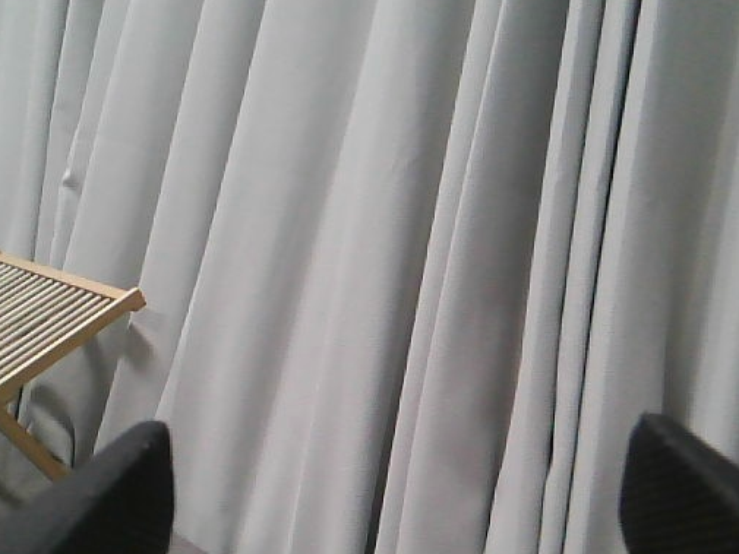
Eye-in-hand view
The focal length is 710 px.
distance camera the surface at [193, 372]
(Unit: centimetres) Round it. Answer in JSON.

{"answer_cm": 88}

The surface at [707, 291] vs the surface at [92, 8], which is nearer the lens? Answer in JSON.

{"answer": "surface at [707, 291]"}

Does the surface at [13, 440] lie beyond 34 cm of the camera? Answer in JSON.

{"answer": true}

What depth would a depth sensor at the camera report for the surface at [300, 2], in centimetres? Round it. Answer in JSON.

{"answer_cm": 83}

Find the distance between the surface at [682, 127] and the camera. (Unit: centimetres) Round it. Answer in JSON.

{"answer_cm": 56}

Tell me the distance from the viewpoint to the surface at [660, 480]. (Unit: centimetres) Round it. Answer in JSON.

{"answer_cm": 9}

